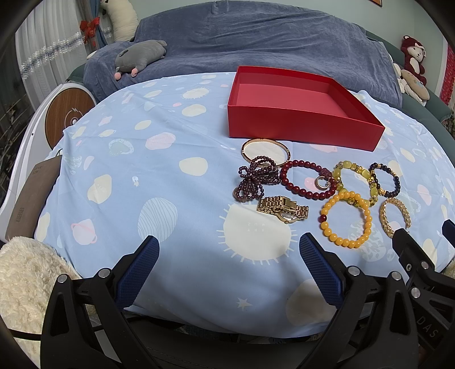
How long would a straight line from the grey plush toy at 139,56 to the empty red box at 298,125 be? 113.9 cm
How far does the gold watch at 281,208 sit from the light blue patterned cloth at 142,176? 16.1 cm
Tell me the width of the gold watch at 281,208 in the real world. 2.1 cm
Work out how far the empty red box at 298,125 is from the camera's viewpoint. 20.1 cm
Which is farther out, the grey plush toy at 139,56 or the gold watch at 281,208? The grey plush toy
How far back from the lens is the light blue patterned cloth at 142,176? 19.3 cm
